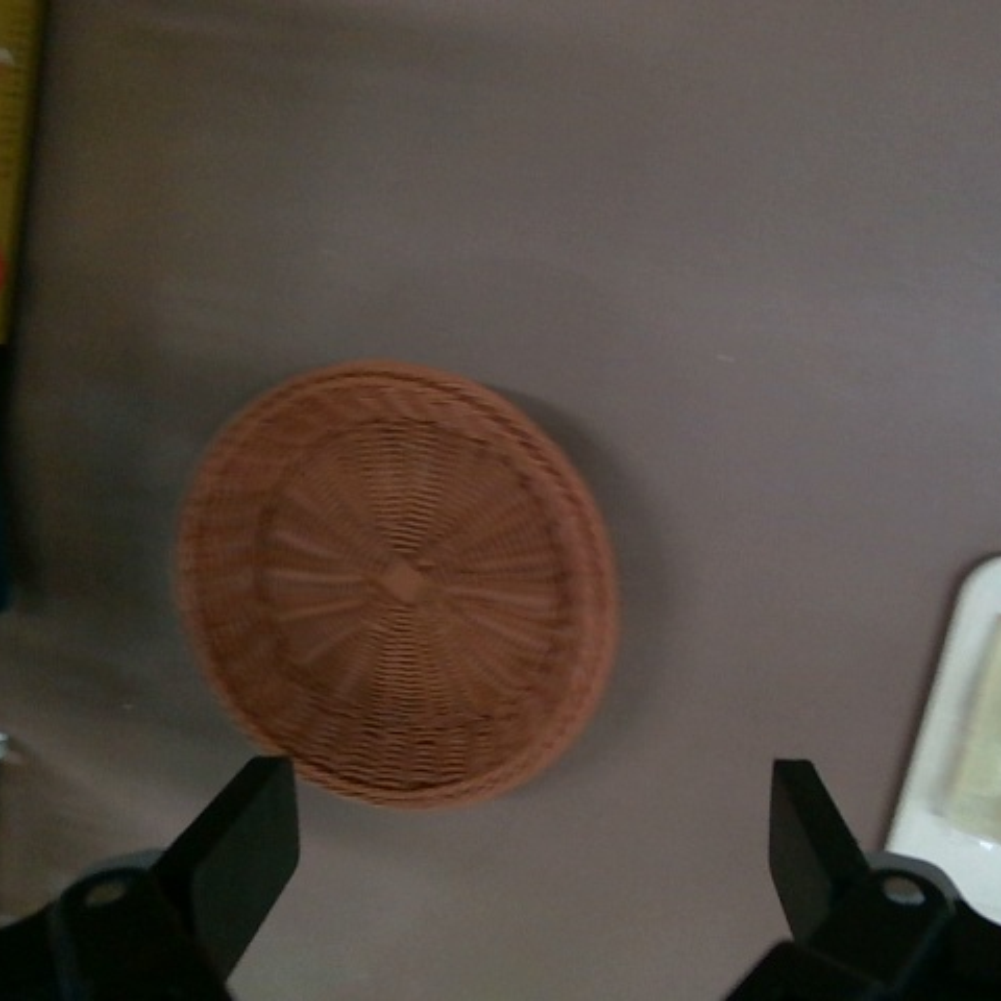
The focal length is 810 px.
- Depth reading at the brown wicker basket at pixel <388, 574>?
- around 54.8 centimetres
